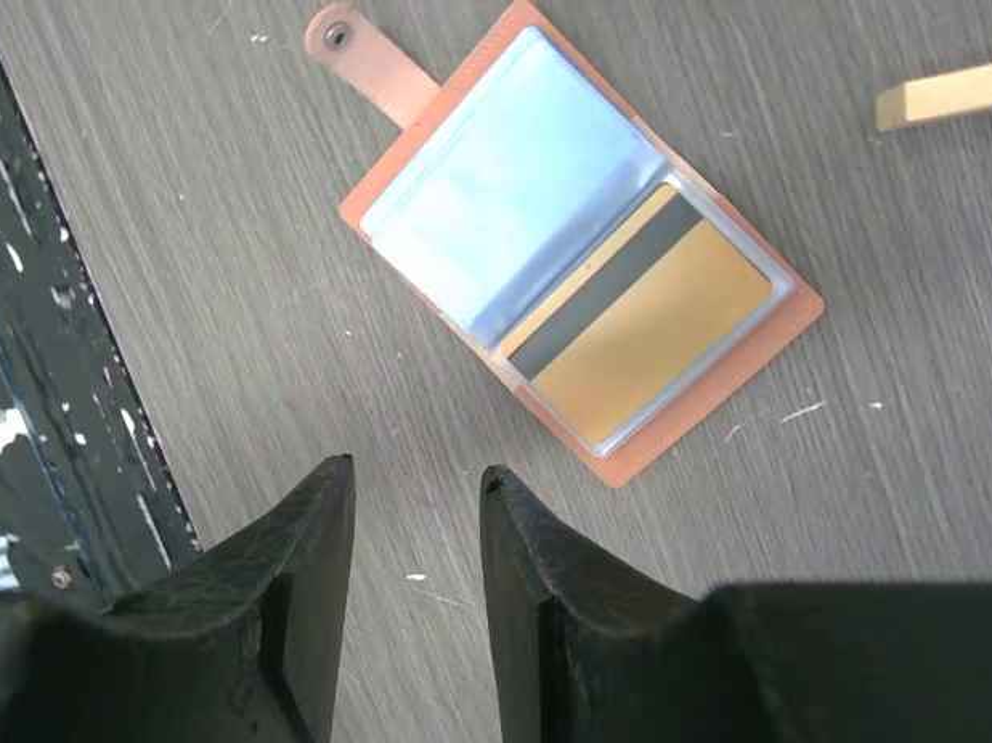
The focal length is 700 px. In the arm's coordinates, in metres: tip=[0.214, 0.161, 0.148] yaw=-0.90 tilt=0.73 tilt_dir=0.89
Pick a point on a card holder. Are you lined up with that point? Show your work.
Card holder: pixel (575, 243)
Spot straight below the gripper: (483, 385)
Offset right in the picture ≈ 0.034 m
Offset up in the picture ≈ 0.056 m
Picture right, in the arm's axes = (cos(yaw), sin(yaw)) = (cos(-0.90), sin(-0.90)) = (0.622, -0.783)
Picture up, in the arm's axes = (-sin(yaw), cos(yaw)) = (0.783, 0.622)
Move = offset right × picture right + offset up × picture up = 0.034 × (0.622, -0.783) + 0.056 × (0.783, 0.622) = (0.065, 0.008) m
Target = tip + move = (0.214, 0.161) + (0.065, 0.008) = (0.279, 0.169) m
Distance to move = √(0.065² + 0.008²) = 0.065 m
Lined up (within 0.02 m)? 0.065 ≥ 0.02, so no
